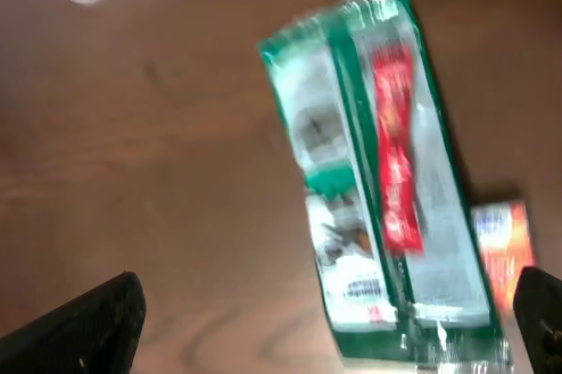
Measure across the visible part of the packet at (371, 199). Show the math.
Real span: about 11.9 cm
Endpoints: (308, 217), (458, 176)
Span in pixels = sqrt((458 - 308)^2 + (217 - 176)^2) = 156 px
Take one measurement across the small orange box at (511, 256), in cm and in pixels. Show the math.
Real span: about 3.5 cm
Endpoints: (483, 262), (532, 253)
Span in pixels = sqrt((532 - 483)^2 + (262 - 253)^2) = 50 px
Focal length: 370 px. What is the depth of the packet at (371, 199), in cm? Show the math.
Depth = focal length * real span / span in pixels = 370 * 11.9 / 156 = 28.2 cm
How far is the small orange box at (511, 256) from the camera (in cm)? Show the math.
Depth = focal length * real span / span in pixels = 370 * 3.5 / 50 = 25.9 cm
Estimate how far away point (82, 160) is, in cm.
42.4
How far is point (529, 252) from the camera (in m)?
0.260
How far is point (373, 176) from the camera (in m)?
0.287
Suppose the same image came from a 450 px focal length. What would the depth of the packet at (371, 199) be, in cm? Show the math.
Depth = focal length * real span / span in pixels = 450 * 11.9 / 156 = 34.3 cm
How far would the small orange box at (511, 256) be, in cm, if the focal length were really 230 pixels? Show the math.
Depth = focal length * real span / span in pixels = 230 * 3.5 / 50 = 16.1 cm
